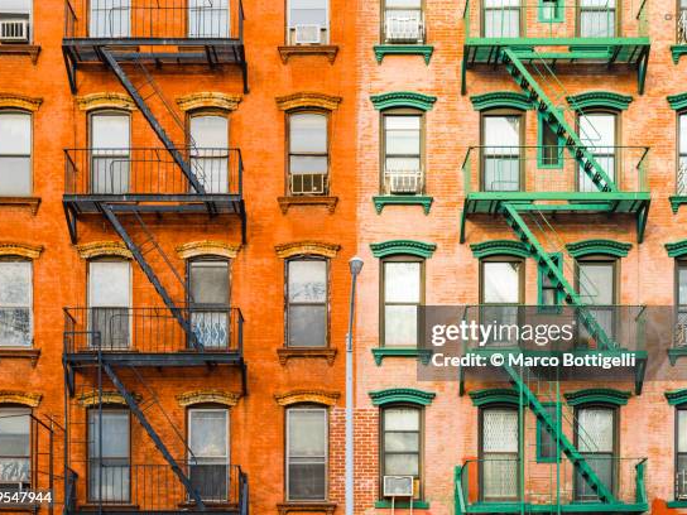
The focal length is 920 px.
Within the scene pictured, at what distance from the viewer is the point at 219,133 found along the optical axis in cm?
2042

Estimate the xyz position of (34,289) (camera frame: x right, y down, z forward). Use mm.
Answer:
(-6771, 706, 20138)

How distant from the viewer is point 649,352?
19.8 metres

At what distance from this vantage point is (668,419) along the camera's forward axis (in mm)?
19846

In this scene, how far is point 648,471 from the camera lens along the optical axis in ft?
64.9

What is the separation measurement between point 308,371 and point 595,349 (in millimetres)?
6183

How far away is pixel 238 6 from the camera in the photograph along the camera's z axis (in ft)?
66.9

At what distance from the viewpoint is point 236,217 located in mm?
20072

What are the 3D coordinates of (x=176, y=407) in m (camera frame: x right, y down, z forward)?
(-3.62, 3.24, 19.87)

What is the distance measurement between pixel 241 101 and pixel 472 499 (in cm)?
1000

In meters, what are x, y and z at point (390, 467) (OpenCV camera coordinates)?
(1.03, 4.56, 19.90)

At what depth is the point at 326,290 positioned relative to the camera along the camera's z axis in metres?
20.2

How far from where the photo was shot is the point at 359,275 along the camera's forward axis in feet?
66.0

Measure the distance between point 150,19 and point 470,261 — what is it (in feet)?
29.1

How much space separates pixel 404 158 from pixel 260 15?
178 inches

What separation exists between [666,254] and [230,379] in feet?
32.4

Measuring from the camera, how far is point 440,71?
2027 centimetres

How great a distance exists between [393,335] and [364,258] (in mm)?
1809
